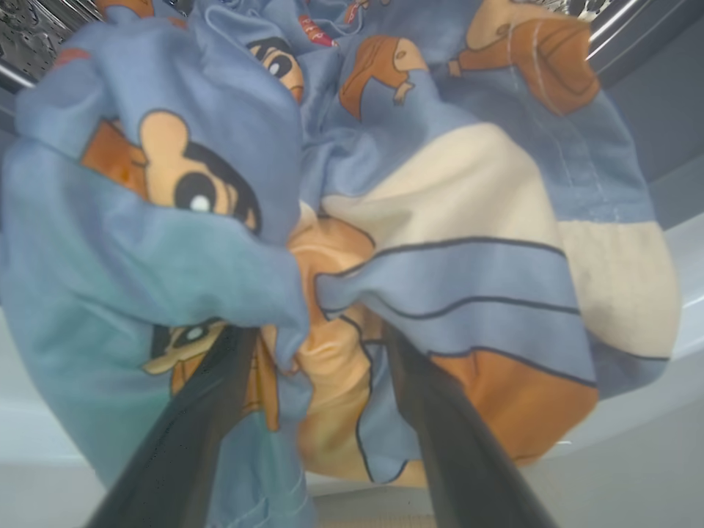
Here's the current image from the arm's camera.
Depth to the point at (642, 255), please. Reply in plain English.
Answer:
The distance from the camera to the point at (642, 255) is 3.5 inches.
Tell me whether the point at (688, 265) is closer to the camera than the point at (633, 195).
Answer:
no
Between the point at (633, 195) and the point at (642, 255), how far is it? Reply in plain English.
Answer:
The estimated distance from the point at (633, 195) to the point at (642, 255) is 0.6 inches.
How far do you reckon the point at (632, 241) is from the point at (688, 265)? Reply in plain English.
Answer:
distance from the point at (632, 241) to the point at (688, 265) is roughly 2.2 inches
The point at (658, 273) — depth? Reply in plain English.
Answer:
The estimated depth of the point at (658, 273) from the camera is 3.5 inches.
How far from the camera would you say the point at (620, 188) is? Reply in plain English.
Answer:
From the lens, the point at (620, 188) is about 3.7 inches away.
